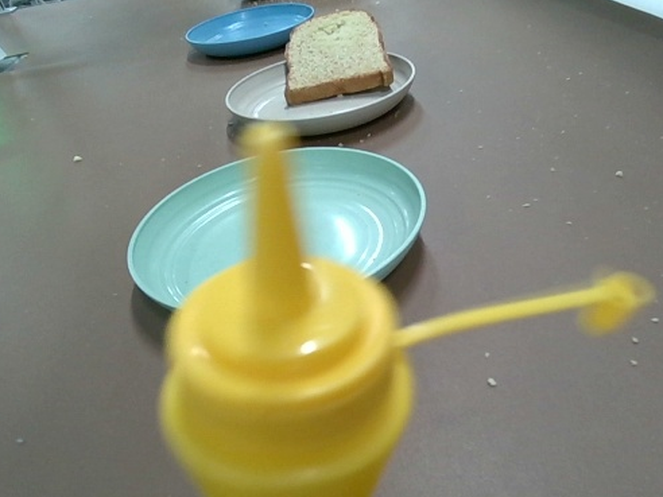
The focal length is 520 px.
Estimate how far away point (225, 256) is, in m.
0.360
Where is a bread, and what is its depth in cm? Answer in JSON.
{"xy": [336, 55], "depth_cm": 56.4}
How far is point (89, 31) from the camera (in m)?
1.025
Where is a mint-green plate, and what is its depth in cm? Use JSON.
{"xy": [360, 204], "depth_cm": 38.1}
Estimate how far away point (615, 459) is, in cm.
21.6
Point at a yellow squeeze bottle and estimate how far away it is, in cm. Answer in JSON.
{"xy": [287, 392], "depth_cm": 8.2}
